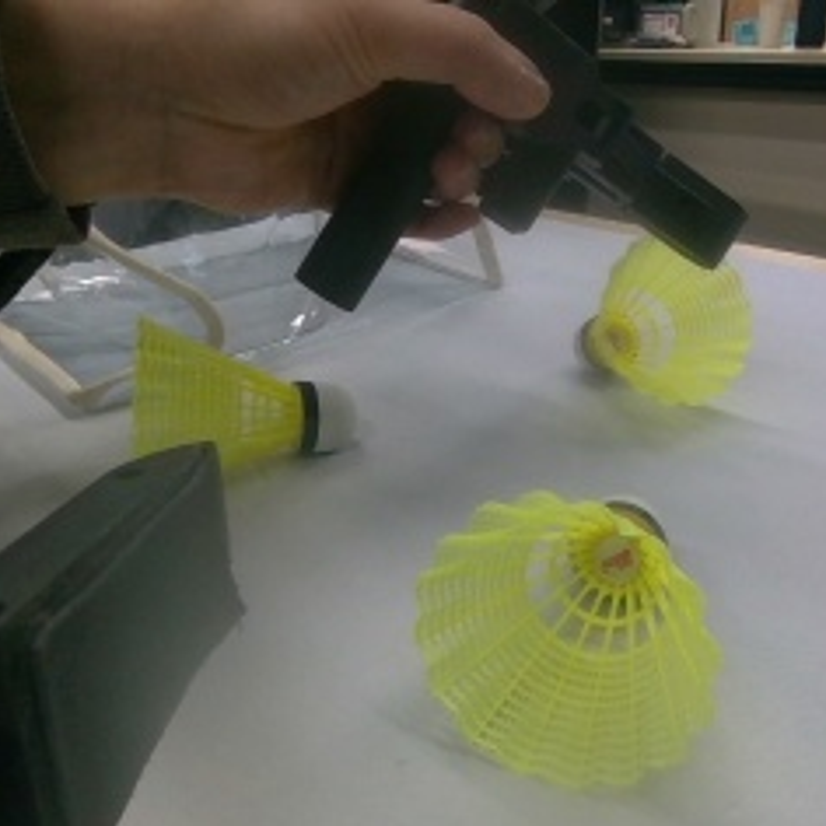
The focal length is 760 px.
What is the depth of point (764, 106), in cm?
167.5
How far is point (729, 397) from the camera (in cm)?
32.2
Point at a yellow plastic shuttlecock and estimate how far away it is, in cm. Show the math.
Pixel: (208, 397)
Opposite edges: (133, 385), (353, 427)
Size in pixels = √((353 − 133)² + (427 − 385)²) = 224 px
True size ≈ 7.8 cm
Distance = focal length × true size / size in pixels = 760 × 7.8 / 224 = 26.5 cm
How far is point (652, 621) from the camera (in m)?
0.190
